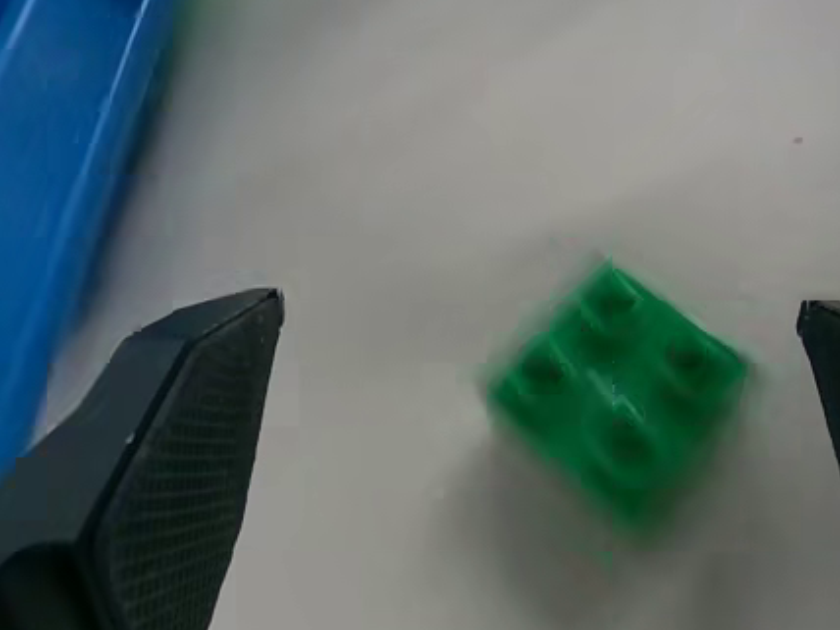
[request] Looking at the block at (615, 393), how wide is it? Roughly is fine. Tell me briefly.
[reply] Measured across, the block at (615, 393) comes to 0.03 meters.
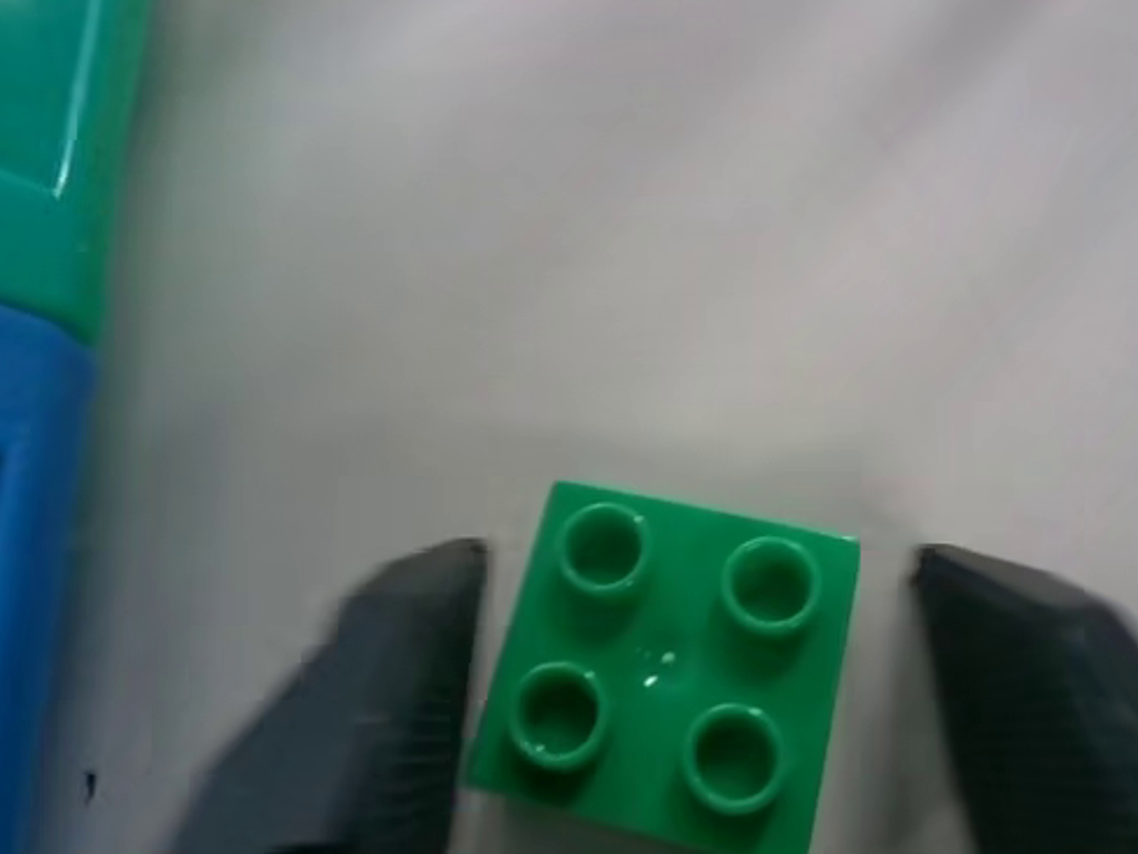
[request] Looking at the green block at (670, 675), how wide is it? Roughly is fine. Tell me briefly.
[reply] Measured across, the green block at (670, 675) comes to 0.03 meters.
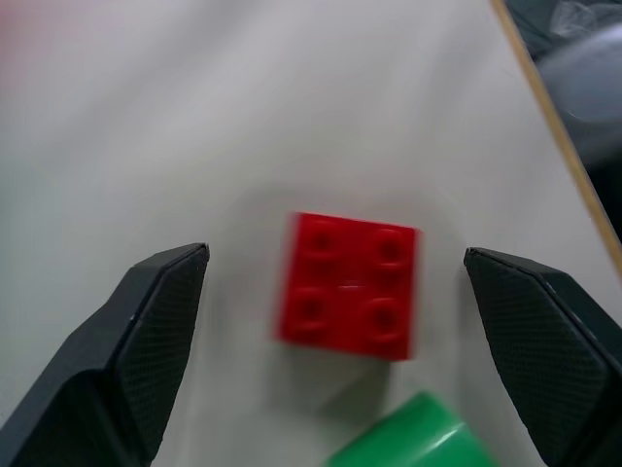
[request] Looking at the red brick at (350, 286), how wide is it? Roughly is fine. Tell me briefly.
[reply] Measured across, the red brick at (350, 286) comes to 0.03 meters.
